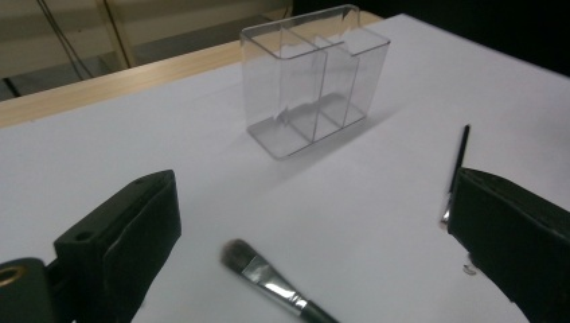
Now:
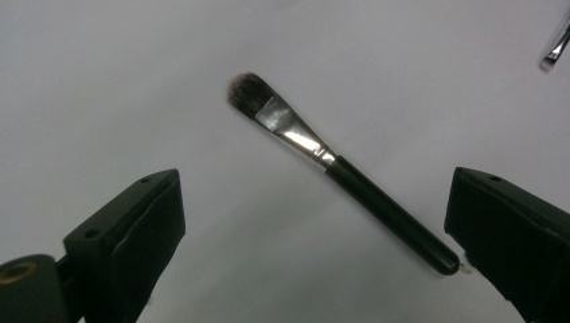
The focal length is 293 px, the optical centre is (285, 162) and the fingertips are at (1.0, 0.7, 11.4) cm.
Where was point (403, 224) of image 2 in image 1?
out of view
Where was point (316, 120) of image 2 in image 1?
[290, 274]
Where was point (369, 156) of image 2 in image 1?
[334, 300]
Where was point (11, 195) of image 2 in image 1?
out of view
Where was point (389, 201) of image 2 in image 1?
out of view
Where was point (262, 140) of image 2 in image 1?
[247, 292]
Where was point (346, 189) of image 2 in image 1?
out of view
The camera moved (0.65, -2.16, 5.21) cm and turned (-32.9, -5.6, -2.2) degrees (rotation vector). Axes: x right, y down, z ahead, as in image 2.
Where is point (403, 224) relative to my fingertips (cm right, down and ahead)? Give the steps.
In image 1: out of view, so can't triangulate
Estimated depth ≈ 13.4 cm
Right of the camera = (x - centre x) · depth / focal length = (403 - 285) · 13.4 / 293 = 5.4 cm
Down from the camera = (y - centre y) · depth / focal length = (224 - 162) · 13.4 / 293 = 2.8 cm
From the fingertips = (right, down, depth) - fingertips = (5.4, 2.8, 13.4) - (1.0, 0.7, 11.4) = (4.4, 2.1, 2.0) cm
Between the fingers? no
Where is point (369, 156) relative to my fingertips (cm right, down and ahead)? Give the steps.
In image 1: (334, 300)
Lens distortion: small
Corrected for the turn = (334, 300) rotated by (32.9, 5.6, 2.2) degrees = (357, 125)
Disparity in y = 125 - 156 = -31 px
Pixels from centre = 125 - 162 = -37 px
Depth = (focal length · move down - pixels from centre · move ahead) / disparity = (293 · (-2.16) - (-37) · 5.21) / (-31) = (-632.88 - (-192.77)) / (-31) = -440.11 / (-31) = 14.2 cm
Right of the camera = (x - centre x) · depth / focal length = (369 - 285) · 14.2 / 293 = 4.1 cm
Down from the camera = (y - centre y) · depth / focal length = (156 - 162) · 14.2 / 293 = -0.3 cm
From the fingertips = (right, down, depth) - fingertips = (4.1, -0.3, 14.2) - (1.0, 0.7, 11.4) = (3.1, -1.0, 2.8) cm
Between the fingers? no
